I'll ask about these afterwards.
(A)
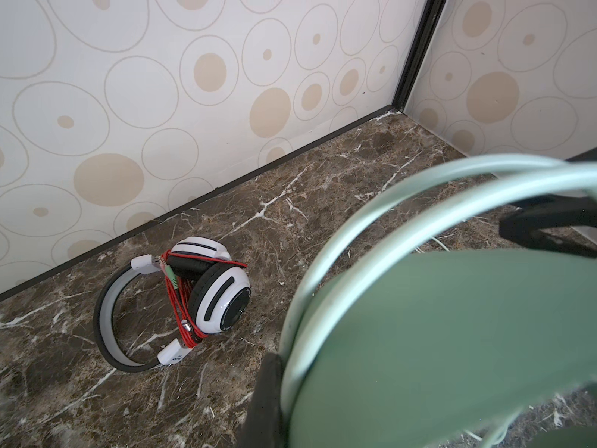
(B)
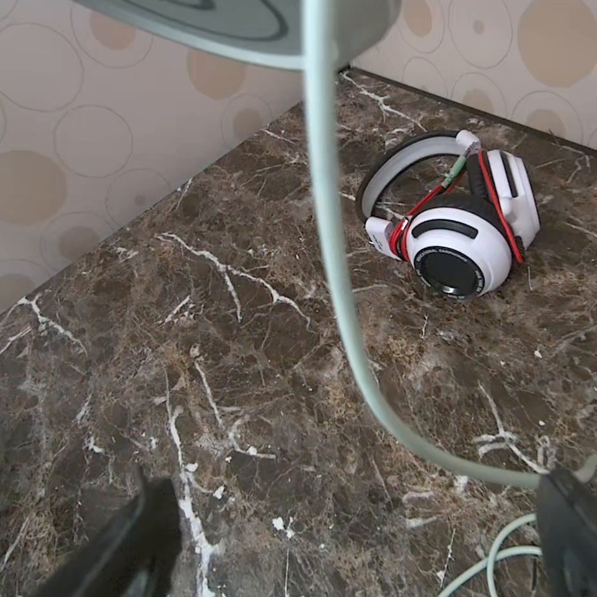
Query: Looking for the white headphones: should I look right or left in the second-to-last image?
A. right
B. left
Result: B.
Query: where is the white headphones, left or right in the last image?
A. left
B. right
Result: B.
